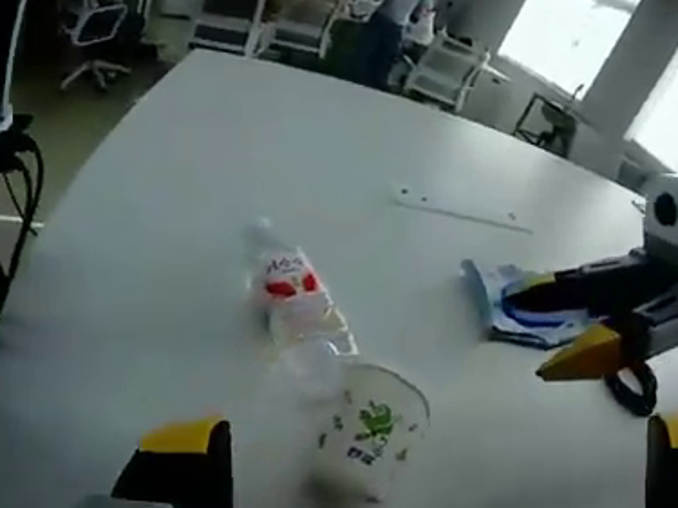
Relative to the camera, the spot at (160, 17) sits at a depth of 12 feet.
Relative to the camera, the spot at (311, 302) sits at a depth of 1 foot.
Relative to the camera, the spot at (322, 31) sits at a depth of 9 feet.
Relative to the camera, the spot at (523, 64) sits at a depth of 11 feet.
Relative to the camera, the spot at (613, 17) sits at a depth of 7 feet.
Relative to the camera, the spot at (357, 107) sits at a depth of 3 feet.
